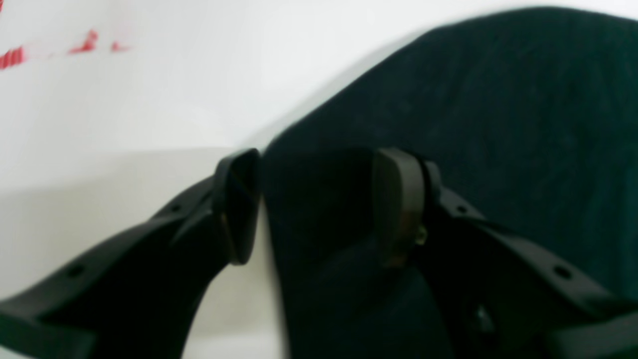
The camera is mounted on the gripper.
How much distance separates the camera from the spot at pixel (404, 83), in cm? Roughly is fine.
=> 13
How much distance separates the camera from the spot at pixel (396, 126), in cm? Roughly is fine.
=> 13
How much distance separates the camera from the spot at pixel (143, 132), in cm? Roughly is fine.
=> 13
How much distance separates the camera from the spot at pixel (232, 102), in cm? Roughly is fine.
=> 13
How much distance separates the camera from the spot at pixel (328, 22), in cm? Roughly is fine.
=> 14
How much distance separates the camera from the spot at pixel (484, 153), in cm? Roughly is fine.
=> 13
